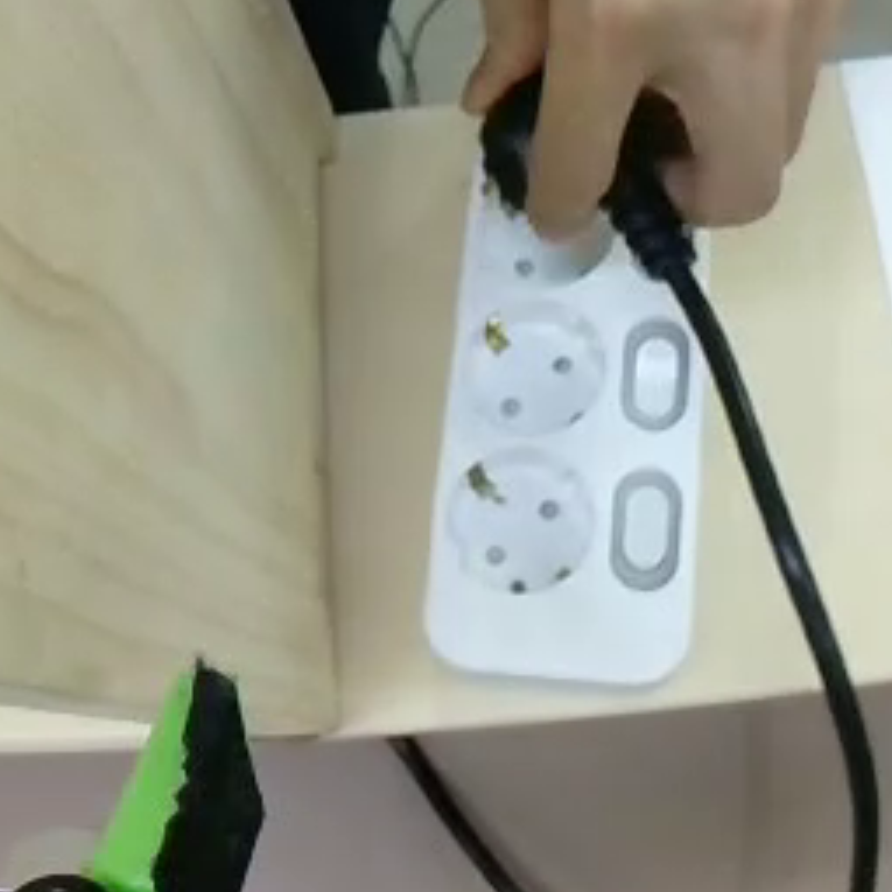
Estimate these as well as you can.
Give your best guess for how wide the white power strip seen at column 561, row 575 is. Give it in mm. 68mm
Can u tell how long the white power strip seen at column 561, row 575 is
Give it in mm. 122mm
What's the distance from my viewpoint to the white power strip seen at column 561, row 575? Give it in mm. 319mm
